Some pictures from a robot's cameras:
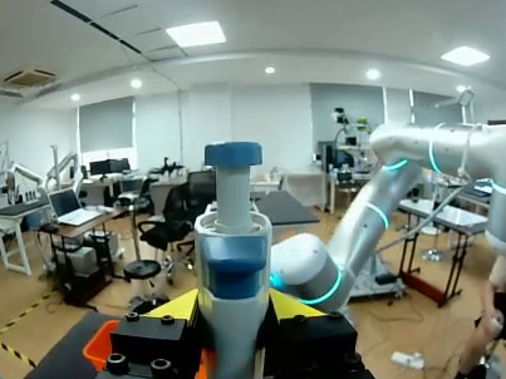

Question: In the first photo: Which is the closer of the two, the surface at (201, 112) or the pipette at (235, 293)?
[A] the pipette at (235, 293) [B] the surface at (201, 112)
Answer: [A]

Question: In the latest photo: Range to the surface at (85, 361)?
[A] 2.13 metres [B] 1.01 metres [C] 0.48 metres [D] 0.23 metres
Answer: [C]

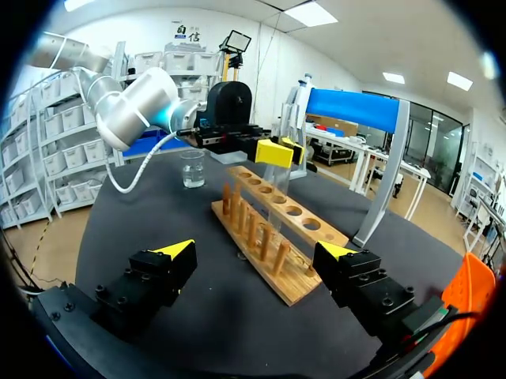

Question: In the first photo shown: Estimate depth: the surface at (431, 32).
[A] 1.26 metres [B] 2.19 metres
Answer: [B]

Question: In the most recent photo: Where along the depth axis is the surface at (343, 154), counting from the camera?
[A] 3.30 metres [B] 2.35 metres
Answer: [A]

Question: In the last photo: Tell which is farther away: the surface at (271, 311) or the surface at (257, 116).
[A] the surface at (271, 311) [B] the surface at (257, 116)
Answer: [B]

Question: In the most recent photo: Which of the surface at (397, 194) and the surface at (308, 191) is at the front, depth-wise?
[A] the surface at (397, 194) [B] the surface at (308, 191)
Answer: [B]

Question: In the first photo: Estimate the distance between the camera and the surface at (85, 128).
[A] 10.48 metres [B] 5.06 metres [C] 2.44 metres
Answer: [B]

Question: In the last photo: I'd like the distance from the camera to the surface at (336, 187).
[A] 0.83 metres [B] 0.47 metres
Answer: [B]

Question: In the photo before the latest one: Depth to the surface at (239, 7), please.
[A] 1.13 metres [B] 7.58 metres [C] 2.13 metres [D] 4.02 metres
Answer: [C]

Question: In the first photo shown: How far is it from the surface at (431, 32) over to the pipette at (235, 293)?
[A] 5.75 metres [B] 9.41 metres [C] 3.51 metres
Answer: [C]

